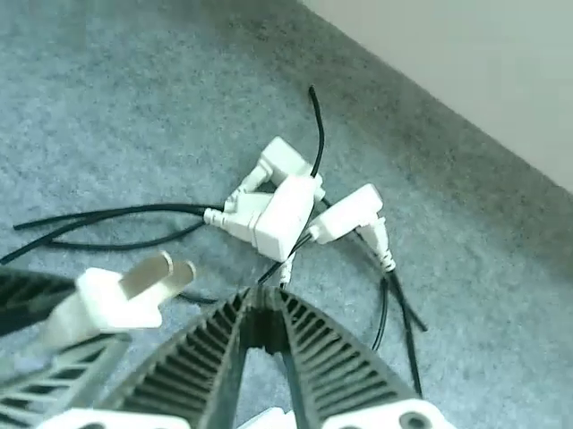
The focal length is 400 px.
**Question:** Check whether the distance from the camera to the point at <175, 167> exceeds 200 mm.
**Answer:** yes

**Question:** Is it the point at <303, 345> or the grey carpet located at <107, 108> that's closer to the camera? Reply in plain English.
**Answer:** Depth-wise, of the point at <303, 345> and the grey carpet located at <107, 108>, the nearer is the point at <303, 345>.

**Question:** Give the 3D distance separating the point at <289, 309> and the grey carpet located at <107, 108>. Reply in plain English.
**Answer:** Measured in 3D, the distance from the point at <289, 309> to the grey carpet located at <107, 108> is 25.2 cm.

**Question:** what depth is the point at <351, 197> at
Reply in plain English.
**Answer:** The point at <351, 197> appears at a camera distance of 28.5 cm.

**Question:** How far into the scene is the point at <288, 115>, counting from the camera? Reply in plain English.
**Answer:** Seen from the camera, the point at <288, 115> lies at a depth of 34.5 cm.

